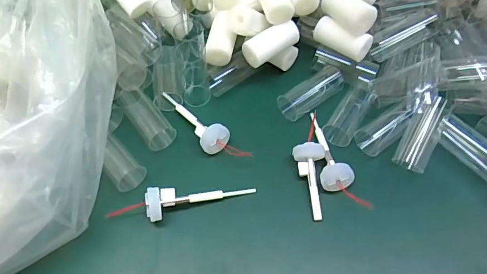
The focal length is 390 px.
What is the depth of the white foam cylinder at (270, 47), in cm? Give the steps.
Endpoints: (244, 58), (296, 26)
Physical size: about 4.5 cm
Apparent size = sqrt((296 - 244)^2 + (58 - 26)^2) = 61 px
Distance = focal length * physical size / apparent size = 390 * 4.5 / 61 = 28.8 cm
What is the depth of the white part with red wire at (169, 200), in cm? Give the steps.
Endpoints: (107, 217), (256, 190)
Physical size: about 9.5 cm
Apparent size = sqrt((256 - 107)^2 + (217 - 190)^2) = 151 px
Distance = focal length * physical size / apparent size = 390 * 9.5 / 151 = 24.5 cm
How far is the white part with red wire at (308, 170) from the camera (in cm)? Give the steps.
Endpoints: (311, 113), (316, 221)
Physical size: about 7.2 cm
Apparent size = sqrt((316 - 311)^2 + (221 - 113)^2) = 108 px
Distance = focal length * physical size / apparent size = 390 * 7.2 / 108 = 26.0 cm
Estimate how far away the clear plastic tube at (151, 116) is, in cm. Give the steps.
Endpoints: (122, 90), (164, 148)
Physical size: about 5.1 cm
Apparent size = sqrt((164 - 122)^2 + (148 - 90)^2) = 72 px
Distance = focal length * physical size / apparent size = 390 * 5.1 / 72 = 27.6 cm
